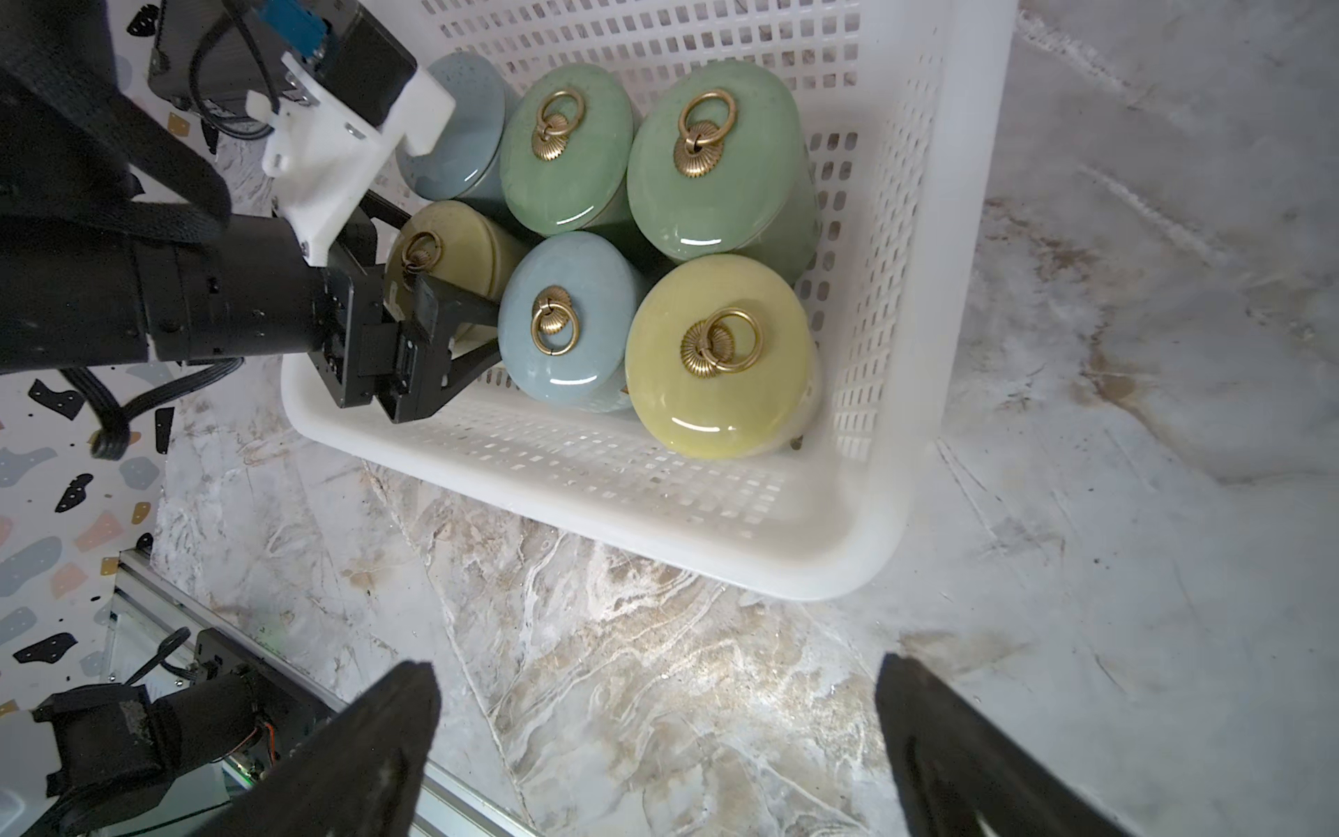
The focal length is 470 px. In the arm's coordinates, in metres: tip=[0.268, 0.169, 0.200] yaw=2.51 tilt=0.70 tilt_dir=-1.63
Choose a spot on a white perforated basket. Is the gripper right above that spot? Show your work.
White perforated basket: pixel (788, 524)
Spot straight below the gripper: (755, 593)
Offset right in the picture: about 0.008 m
Offset up in the picture: about 0.021 m
Picture right, in the arm's axes = (cos(yaw), sin(yaw)) = (cos(2.51), sin(2.51)) = (-0.807, 0.590)
Picture up, in the arm's axes = (-sin(yaw), cos(yaw)) = (-0.590, -0.807)
Move = offset right * picture right + offset up * picture up = 0.008 * (-0.807, 0.590) + 0.021 * (-0.590, -0.807) = (-0.019, -0.012) m
Goal = tip + move = (0.268, 0.169) + (-0.019, -0.012) = (0.249, 0.157) m
Length of the move = sqrt((-0.019)^2 + (-0.012)^2) = 0.022 m
Lined up (within 0.02 m)? 0.022 >= 0.02, so no
